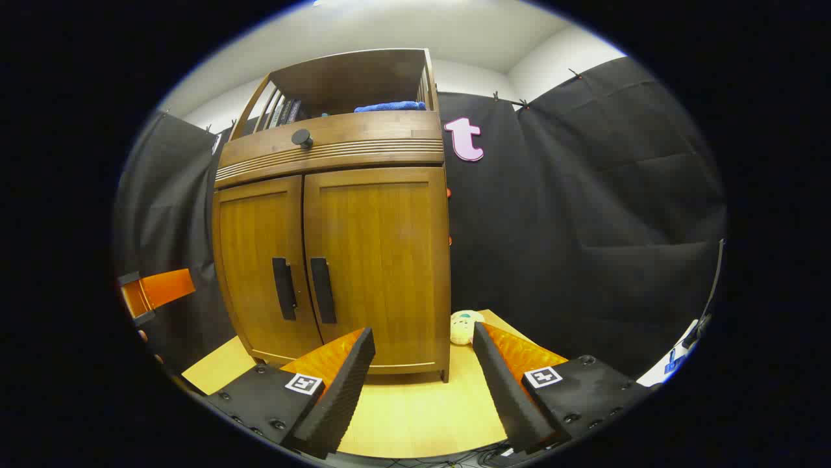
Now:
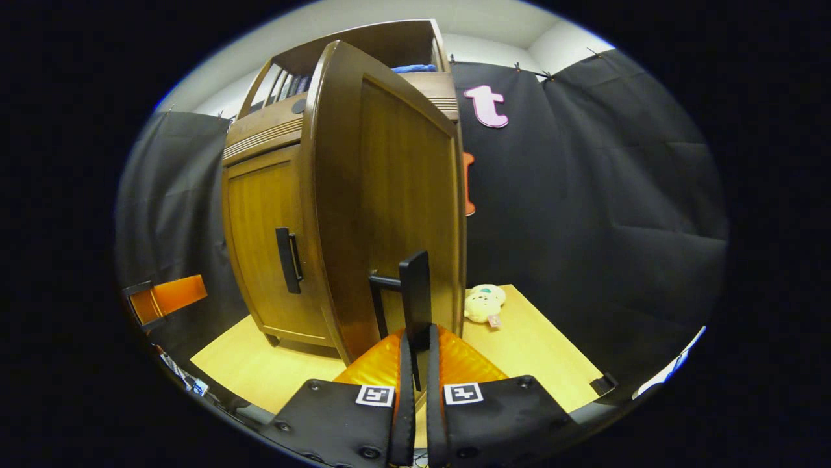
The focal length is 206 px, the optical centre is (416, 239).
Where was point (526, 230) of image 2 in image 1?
[500, 257]
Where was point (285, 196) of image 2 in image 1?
[281, 226]
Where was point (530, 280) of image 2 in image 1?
[505, 304]
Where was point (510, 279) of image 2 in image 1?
[487, 304]
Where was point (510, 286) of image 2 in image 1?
[487, 310]
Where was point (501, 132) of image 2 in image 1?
[477, 164]
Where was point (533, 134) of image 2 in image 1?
[507, 166]
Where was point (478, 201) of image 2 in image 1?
[455, 233]
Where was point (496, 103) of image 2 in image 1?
[473, 135]
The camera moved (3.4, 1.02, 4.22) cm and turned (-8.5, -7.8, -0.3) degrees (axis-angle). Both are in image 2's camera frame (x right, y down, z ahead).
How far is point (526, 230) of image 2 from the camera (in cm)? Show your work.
Same point in image 1: (500, 257)
Lens distortion: too large to triangulate
Estimated depth ≈ 92.4 cm
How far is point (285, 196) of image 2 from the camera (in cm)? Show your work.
Same point in image 1: (281, 226)
Lens distortion: too large to triangulate
Estimated depth ≈ 35.3 cm
